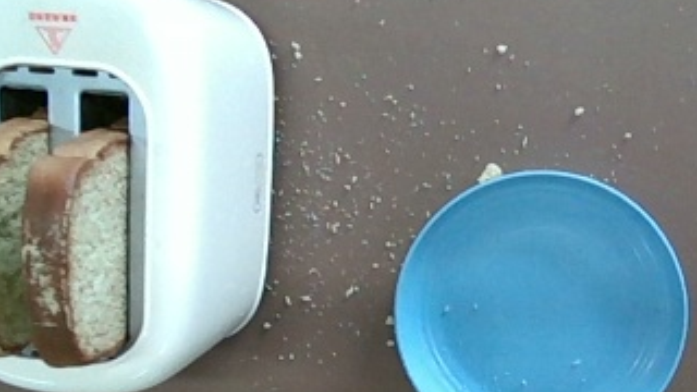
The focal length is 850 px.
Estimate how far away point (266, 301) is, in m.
0.592
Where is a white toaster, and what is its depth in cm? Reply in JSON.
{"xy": [208, 157], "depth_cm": 44.7}
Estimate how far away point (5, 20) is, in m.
0.406
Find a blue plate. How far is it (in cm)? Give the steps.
Location: (539, 312)
Edge pixels: (395, 313), (689, 313)
Size in the image = 689 − 395 = 294 px
True size ≈ 19.7 cm
Depth = focal length × true size / size in the image = 850 × 19.7 / 294 = 57.0 cm
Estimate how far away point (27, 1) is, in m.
0.404
